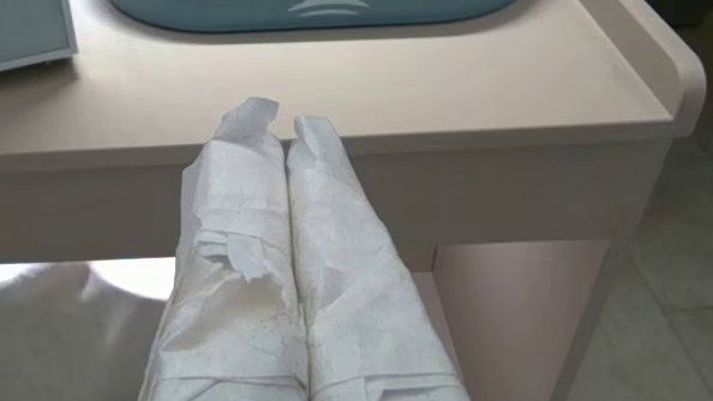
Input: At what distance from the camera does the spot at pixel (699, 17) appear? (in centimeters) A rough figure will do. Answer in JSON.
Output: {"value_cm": 240}
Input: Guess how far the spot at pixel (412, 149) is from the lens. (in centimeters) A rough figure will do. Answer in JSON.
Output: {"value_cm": 48}
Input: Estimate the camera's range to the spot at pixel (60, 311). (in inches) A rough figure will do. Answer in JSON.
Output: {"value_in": 27}
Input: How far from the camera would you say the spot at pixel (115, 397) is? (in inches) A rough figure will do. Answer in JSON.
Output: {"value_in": 30}
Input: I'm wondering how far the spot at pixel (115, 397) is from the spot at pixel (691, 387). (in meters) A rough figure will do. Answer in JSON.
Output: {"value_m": 1.09}
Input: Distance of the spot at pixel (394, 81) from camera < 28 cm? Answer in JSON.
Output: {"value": false}
